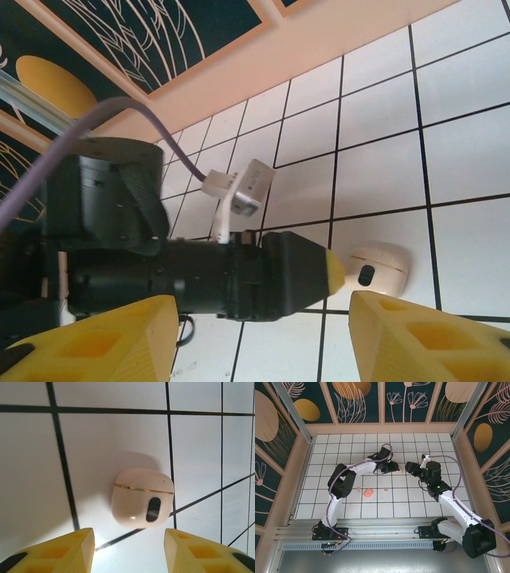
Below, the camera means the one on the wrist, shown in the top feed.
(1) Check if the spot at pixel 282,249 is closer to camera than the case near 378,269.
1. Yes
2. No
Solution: 1
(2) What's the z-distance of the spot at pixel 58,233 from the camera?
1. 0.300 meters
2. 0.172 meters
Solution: 2
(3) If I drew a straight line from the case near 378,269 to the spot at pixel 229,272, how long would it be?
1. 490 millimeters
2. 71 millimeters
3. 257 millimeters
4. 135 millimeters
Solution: 4
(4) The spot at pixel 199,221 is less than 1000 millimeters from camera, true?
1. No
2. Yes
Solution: 2
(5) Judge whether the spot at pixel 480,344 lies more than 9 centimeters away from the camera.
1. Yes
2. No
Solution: 2
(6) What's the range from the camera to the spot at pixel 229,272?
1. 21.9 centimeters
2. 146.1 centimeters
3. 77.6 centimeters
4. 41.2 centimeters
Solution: 1
